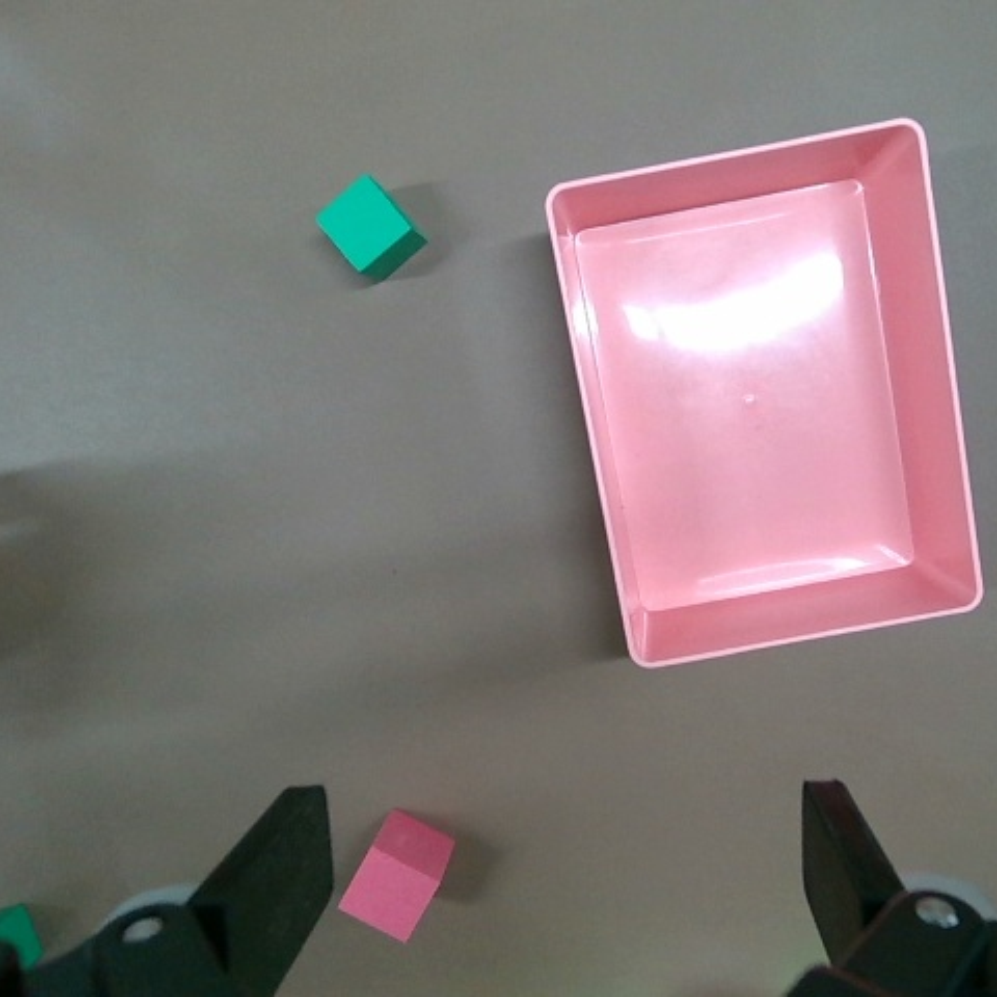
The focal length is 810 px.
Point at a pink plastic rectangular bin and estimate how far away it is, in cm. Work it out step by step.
Pixel: (950, 457)
Endpoints: (731, 155), (820, 637)
Size in pixels = √((820 - 731)² + (637 - 155)²) = 490 px
True size ≈ 32.2 cm
Distance = focal length · true size / size in pixels = 810 · 32.2 / 490 = 53.2 cm
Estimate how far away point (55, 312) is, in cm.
61.2
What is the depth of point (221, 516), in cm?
63.3
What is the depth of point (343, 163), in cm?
59.4
